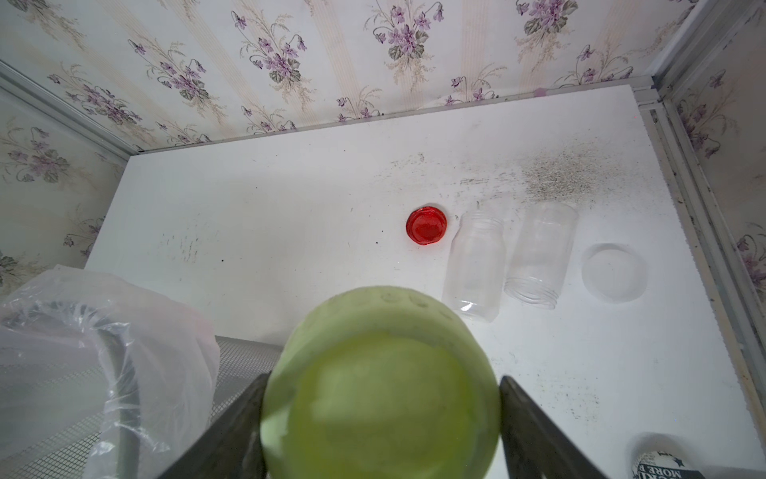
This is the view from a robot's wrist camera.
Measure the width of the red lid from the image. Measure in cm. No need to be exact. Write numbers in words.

seven centimetres

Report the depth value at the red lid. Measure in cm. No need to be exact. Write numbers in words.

forty-four centimetres

